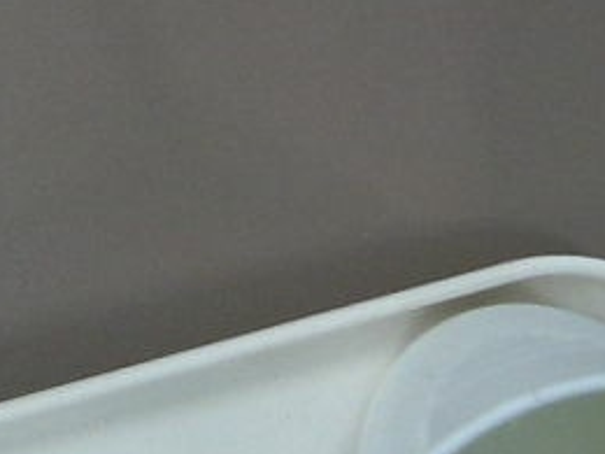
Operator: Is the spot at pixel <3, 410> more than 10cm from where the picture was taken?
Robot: Yes.
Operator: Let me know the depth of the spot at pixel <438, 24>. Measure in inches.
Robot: Approx. 8.1in.
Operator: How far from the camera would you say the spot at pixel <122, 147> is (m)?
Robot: Approx. 0.209m.
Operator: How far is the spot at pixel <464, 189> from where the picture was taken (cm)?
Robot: Approx. 21.1cm.
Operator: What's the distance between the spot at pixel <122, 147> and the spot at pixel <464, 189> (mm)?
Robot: Approx. 67mm.
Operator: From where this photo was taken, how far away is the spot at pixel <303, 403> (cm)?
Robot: Approx. 21.4cm.
